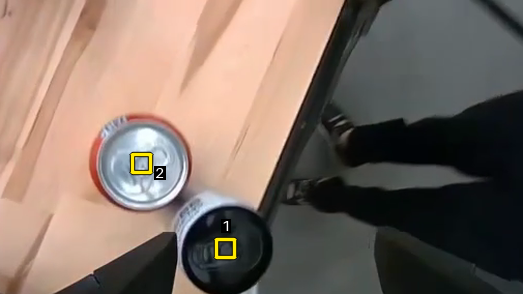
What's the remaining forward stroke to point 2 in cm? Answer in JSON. {"answer_cm": 10.0}
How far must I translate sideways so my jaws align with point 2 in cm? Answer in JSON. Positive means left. {"left_cm": 7.0}
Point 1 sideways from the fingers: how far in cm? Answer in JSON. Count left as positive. {"left_cm": 1.9}
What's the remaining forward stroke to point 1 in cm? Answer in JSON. {"answer_cm": 7.6}
